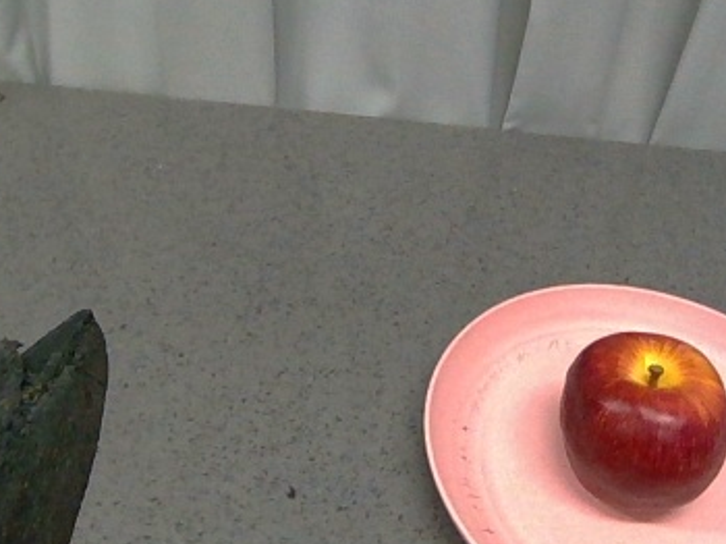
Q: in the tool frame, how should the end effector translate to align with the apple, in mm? 114 right and 202 down
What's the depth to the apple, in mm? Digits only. 366
